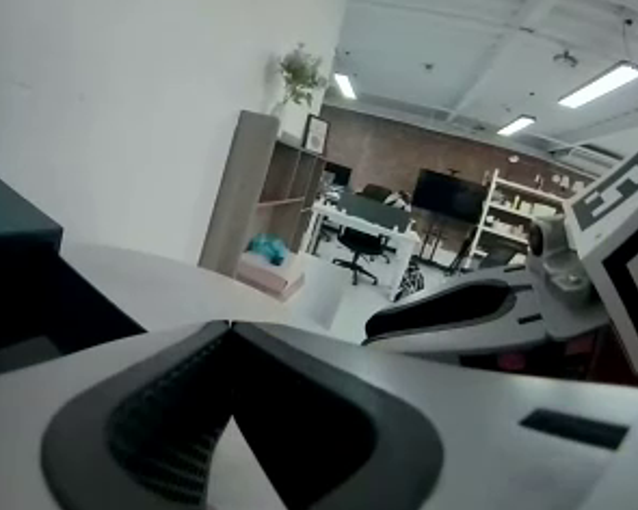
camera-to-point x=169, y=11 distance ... 451 millimeters
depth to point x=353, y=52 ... 3458 millimeters
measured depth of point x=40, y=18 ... 243 millimeters
